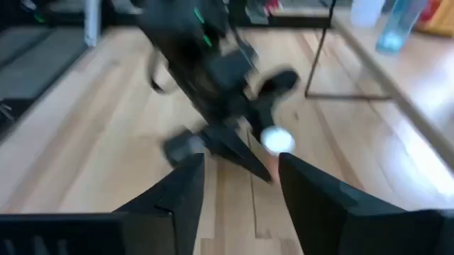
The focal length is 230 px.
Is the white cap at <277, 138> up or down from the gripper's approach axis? down
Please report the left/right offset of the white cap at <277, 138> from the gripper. right 3.7 centimeters
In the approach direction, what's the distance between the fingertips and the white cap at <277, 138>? 10.1 centimeters
